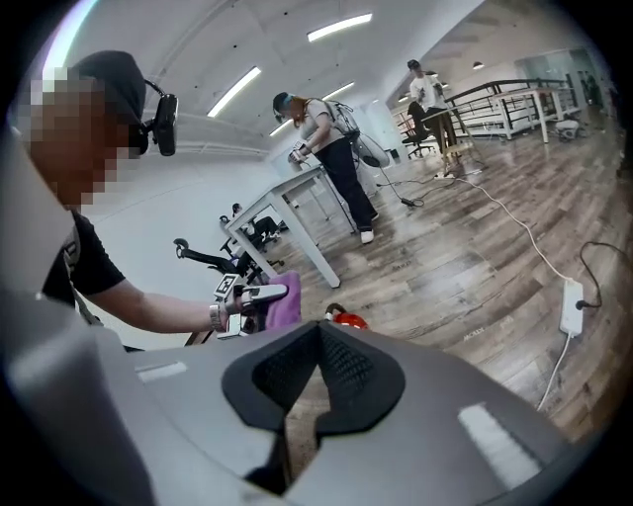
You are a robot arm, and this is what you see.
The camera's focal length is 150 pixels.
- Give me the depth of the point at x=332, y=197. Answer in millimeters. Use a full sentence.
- The camera is separated from the point at x=332, y=197 by 1387 mm.
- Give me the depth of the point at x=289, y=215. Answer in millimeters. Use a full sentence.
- The camera is separated from the point at x=289, y=215 by 783 mm.
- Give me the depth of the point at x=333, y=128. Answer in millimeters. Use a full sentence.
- The camera is separated from the point at x=333, y=128 by 1010 mm.
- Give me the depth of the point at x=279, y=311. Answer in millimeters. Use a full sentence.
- The camera is separated from the point at x=279, y=311 by 278 mm.
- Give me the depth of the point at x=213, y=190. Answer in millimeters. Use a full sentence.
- The camera is separated from the point at x=213, y=190 by 2819 mm.
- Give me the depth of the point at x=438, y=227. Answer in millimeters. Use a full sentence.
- The camera is separated from the point at x=438, y=227 by 861 mm.
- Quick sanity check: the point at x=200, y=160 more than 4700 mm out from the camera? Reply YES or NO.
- NO
